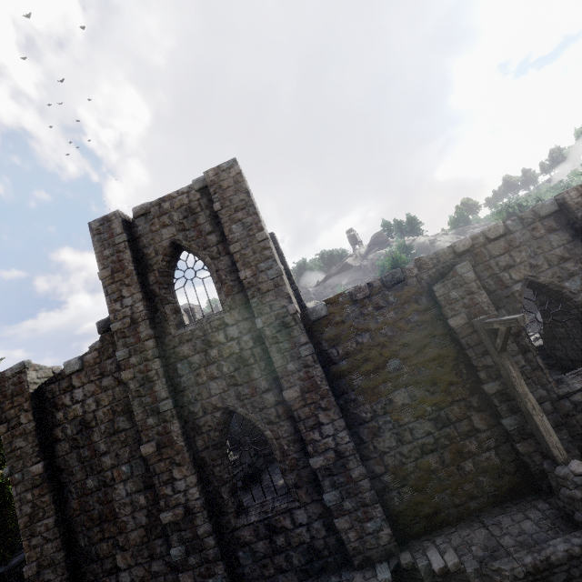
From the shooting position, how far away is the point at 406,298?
9055 mm

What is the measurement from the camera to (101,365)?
9922 mm

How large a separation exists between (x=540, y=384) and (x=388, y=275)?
513 cm

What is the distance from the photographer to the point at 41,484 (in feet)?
30.3

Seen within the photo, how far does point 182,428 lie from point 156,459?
3.71 ft

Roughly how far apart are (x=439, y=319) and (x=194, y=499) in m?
9.01

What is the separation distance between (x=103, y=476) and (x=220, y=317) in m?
6.25

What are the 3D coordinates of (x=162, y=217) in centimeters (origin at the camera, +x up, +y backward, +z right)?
(268, -1067, -472)

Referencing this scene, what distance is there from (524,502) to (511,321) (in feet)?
17.3

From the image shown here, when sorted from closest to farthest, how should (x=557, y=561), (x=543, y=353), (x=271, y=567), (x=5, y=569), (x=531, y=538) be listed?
(x=557, y=561), (x=531, y=538), (x=271, y=567), (x=543, y=353), (x=5, y=569)

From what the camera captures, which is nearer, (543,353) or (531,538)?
(531,538)

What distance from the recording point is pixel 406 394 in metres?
8.62

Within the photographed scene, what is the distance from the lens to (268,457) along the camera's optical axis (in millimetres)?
16469

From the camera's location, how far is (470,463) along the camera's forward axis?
812 cm

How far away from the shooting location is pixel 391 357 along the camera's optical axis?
28.9ft

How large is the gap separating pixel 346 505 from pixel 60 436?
9439mm

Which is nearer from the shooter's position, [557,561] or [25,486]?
[557,561]

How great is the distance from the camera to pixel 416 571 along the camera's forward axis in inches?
284

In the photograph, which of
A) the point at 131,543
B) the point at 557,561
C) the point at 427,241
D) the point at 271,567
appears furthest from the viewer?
the point at 427,241

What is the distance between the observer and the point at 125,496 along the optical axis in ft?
29.9

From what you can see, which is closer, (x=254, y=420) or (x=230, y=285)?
(x=254, y=420)

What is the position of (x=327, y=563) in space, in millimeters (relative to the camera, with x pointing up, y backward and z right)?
(-7604, -8125, 1028)

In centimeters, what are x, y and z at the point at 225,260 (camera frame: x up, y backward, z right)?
(105, -1005, -224)
